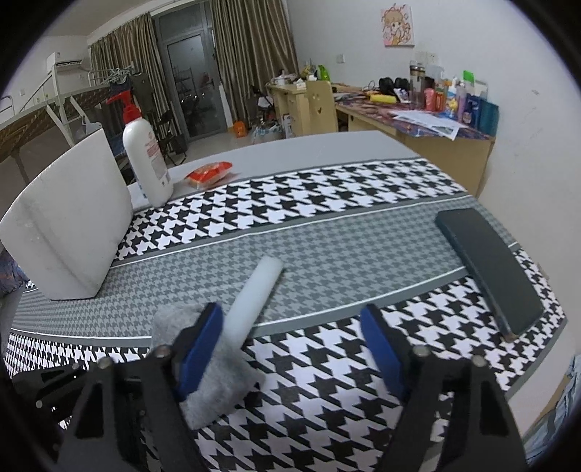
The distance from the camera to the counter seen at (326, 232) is 22.2 centimetres.
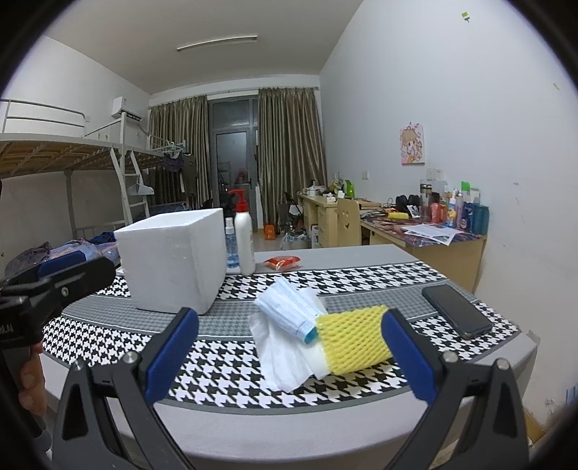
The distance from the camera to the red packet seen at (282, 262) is 53.2 centimetres.
